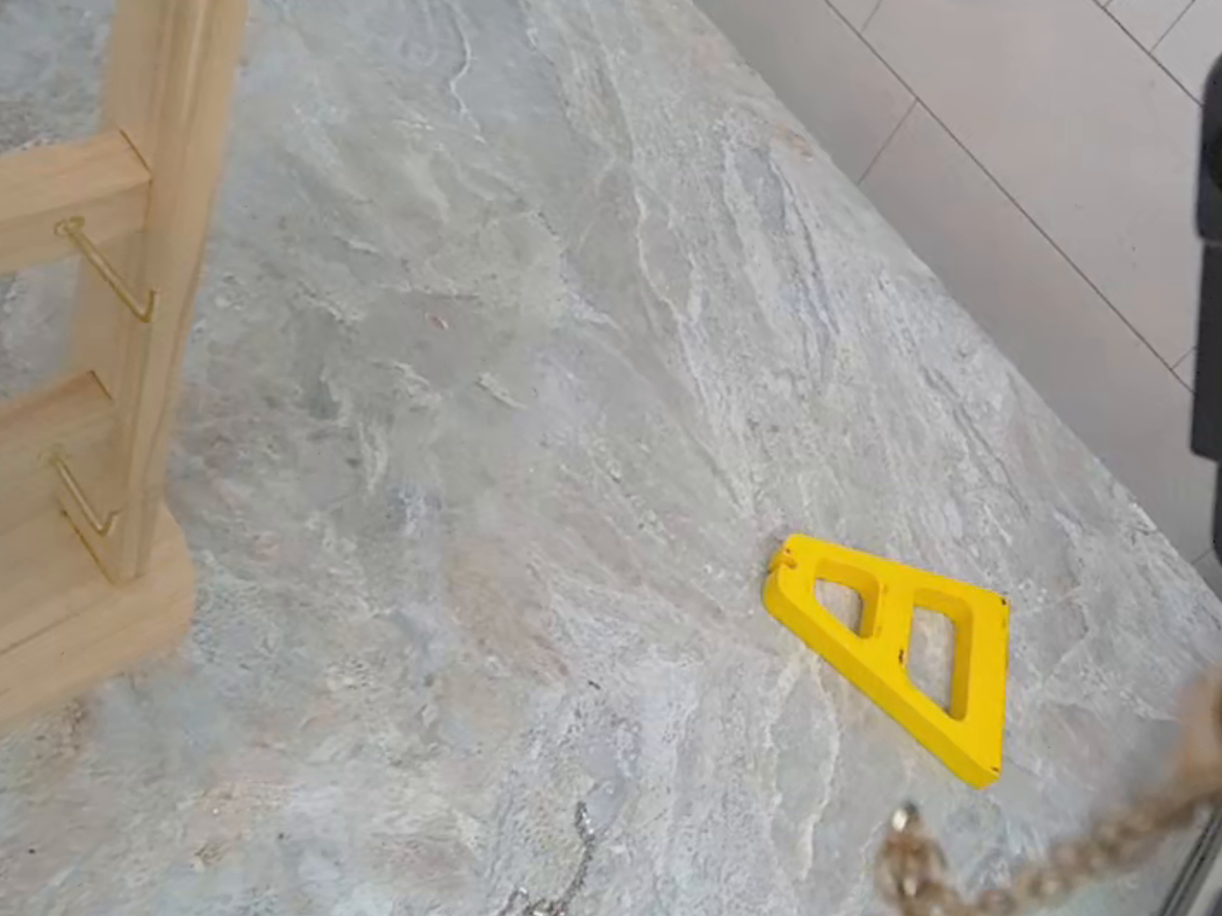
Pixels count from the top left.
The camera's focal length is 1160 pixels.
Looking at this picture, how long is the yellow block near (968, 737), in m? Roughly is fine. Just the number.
0.11
